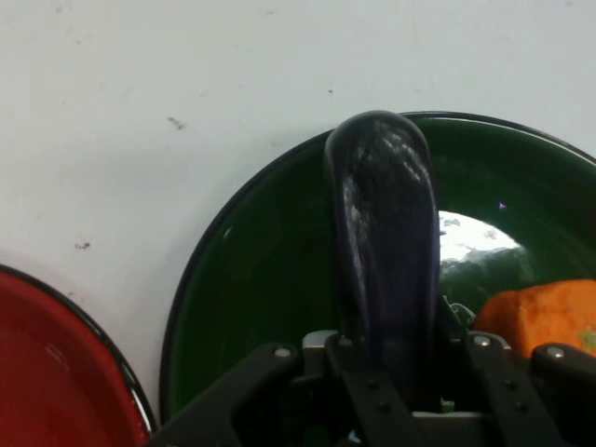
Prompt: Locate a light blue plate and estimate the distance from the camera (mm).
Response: Light blue plate not visible.

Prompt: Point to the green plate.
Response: (250, 280)

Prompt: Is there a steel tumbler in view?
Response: No.

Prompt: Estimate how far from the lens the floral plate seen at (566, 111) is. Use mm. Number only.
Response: Can't see any floral plate.

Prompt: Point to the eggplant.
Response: (386, 251)

